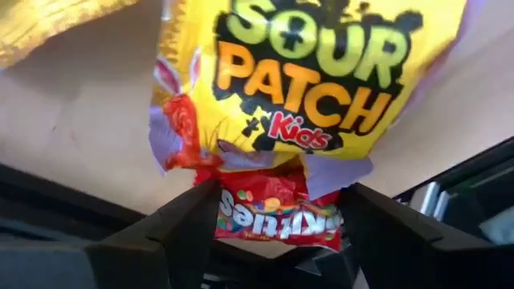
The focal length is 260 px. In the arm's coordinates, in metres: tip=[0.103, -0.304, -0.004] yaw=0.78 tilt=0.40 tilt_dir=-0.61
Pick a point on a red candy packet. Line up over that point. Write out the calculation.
Red candy packet: pixel (276, 216)
Going straight down, the gripper lands at: (282, 192)
Offset right in the picture ≈ -0.004 m
Offset up in the picture ≈ 0.003 m
Picture right, in the arm's axes = (cos(yaw), sin(yaw)) = (cos(0.78), sin(0.78)) = (0.711, 0.703)
Picture up, in the arm's axes = (-sin(yaw), cos(yaw)) = (-0.703, 0.711)
Move = offset right * picture right + offset up * picture up = -0.004 * (0.711, 0.703) + 0.003 * (-0.703, 0.711) = (-0.005, -0.001) m
New position = tip + move = (0.103, -0.304) + (-0.005, -0.001) = (0.098, -0.305) m
Length of the move = sqrt((-0.005)^2 + (-0.001)^2) = 0.005 m
Already lined up (within 0.02 m)? 0.005 < 0.02, so yes
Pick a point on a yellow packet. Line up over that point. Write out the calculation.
Yellow packet: pixel (322, 72)
Going straight down, the gripper lands at: (282, 192)
Offset right in the picture ≈ 0.003 m
Offset up in the picture ≈ 0.062 m
Picture right, in the arm's axes = (cos(yaw), sin(yaw)) = (cos(0.78), sin(0.78)) = (0.711, 0.703)
Picture up, in the arm's axes = (-sin(yaw), cos(yaw)) = (-0.703, 0.711)
Move = offset right * picture right + offset up * picture up = 0.003 * (0.711, 0.703) + 0.062 * (-0.703, 0.711) = (-0.041, 0.046) m
New position = tip + move = (0.103, -0.304) + (-0.041, 0.046) = (0.062, -0.258) m
Length of the move = sqrt((-0.041)^2 + 0.046^2) = 0.062 m
Already lined up (within 0.02 m)? 0.062 >= 0.02, so no
